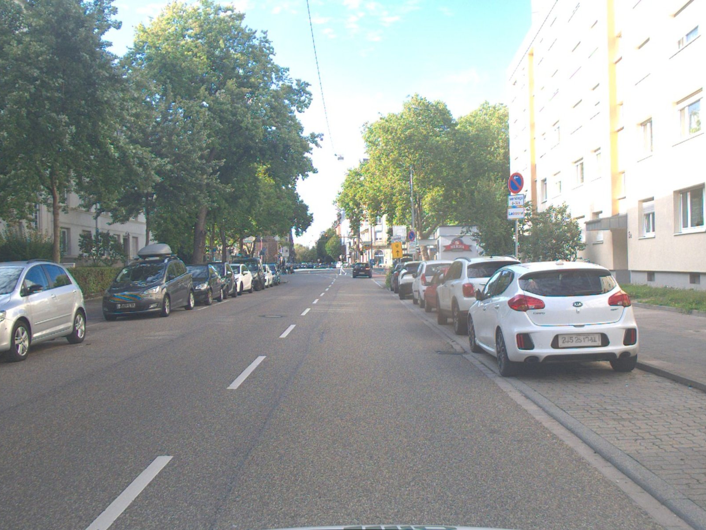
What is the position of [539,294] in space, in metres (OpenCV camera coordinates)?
(2.41, 0.37, 9.17)

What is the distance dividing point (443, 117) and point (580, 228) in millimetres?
45504

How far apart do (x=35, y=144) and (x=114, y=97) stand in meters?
2.77

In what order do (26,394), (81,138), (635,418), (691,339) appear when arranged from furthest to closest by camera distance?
(81,138)
(691,339)
(26,394)
(635,418)

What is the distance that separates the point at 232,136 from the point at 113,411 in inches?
1548

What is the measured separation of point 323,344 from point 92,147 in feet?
46.8

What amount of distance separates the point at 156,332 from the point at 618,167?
2206 cm

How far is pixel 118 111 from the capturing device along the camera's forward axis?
2248cm

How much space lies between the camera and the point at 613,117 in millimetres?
30142

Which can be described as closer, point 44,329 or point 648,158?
point 44,329

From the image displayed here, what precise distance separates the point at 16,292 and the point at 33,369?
1.92 metres

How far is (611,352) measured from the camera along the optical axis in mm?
9079

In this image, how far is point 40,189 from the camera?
71.7 ft

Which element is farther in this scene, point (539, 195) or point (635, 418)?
point (539, 195)

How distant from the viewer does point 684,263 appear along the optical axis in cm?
2268

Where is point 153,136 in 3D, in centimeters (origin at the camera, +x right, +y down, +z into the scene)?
(-955, -586, 3425)

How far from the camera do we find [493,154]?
3078 inches

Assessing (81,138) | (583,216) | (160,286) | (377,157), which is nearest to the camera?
(160,286)

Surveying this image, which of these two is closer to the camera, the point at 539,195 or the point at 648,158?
the point at 648,158

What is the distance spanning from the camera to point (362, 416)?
7.08 m

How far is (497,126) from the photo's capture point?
3123 inches

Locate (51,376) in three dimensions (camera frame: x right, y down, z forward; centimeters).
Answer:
(-391, 138, 930)

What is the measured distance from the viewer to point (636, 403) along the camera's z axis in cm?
747
